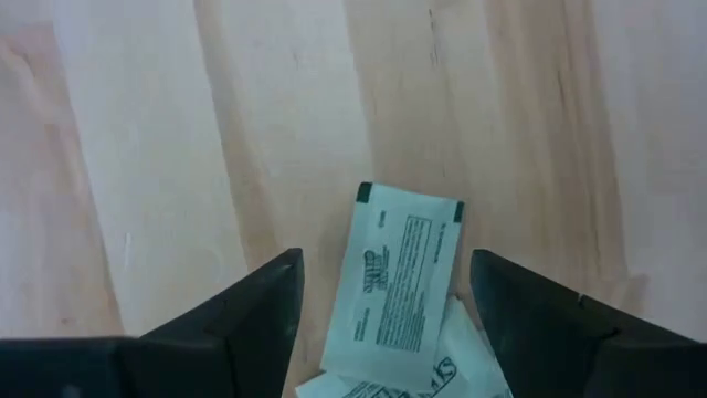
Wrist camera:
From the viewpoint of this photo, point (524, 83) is 11.5 cm away.
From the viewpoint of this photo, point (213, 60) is 11.2 cm away.
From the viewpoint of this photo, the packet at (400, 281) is 11.5 cm away.
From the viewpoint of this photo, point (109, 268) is 11.4 cm away.
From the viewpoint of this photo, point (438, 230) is 11.6 cm away.
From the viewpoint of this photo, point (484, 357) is 11.6 cm away.
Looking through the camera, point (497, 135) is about 11.5 cm away.
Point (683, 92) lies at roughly 11.6 cm from the camera.
